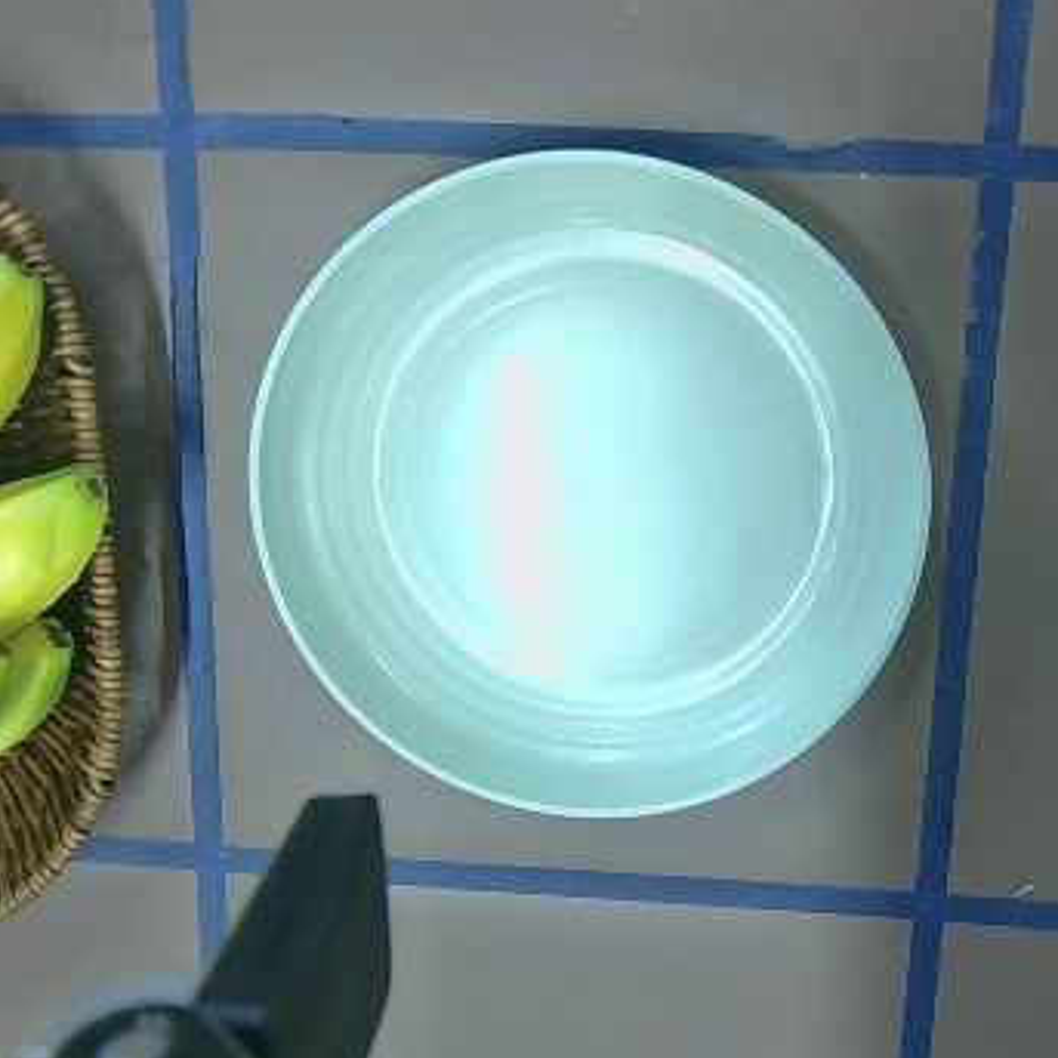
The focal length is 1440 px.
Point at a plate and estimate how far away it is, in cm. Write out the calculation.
Pixel: (587, 439)
Endpoints: (251, 484), (929, 484)
Apparent size = 929 - 251 = 678 px
True size ≈ 19.6 cm
Distance = focal length × true size / apparent size = 1440 × 19.6 / 678 = 41.6 cm
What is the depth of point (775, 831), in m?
0.465
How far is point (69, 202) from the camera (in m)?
0.429
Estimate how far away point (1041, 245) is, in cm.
41.5
